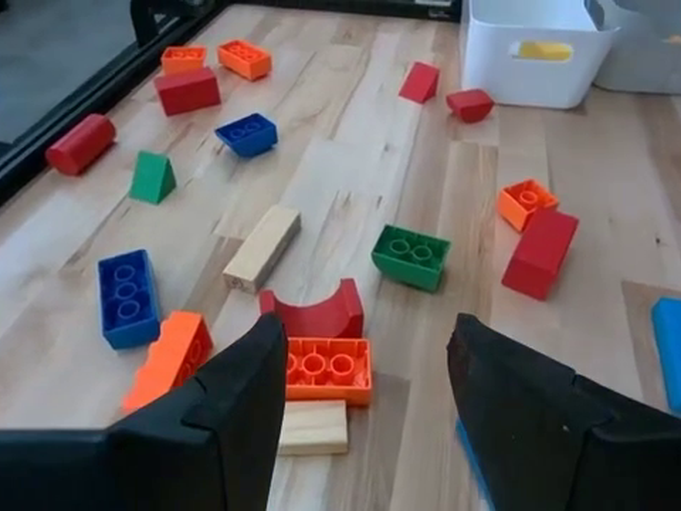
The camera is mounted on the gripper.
Q: How far is it from the fingertips to the orange block near (x=327, y=368)?
A: Roughly 6.3 inches.
